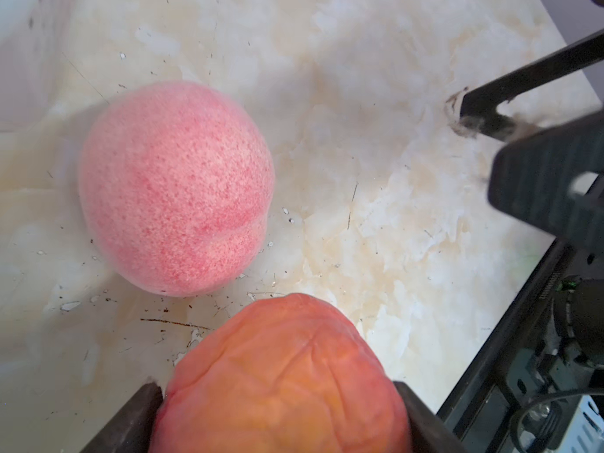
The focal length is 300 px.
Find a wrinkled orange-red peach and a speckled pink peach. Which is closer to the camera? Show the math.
Wrinkled orange-red peach: at (282, 429), depth ≈ 6.3 cm
Speckled pink peach: at (176, 172), depth ≈ 9.0 cm
Comparison: 6.3 < 9.0
Answer: wrinkled orange-red peach
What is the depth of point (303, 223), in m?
0.19
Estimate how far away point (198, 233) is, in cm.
9.7
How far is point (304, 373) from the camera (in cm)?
6.9
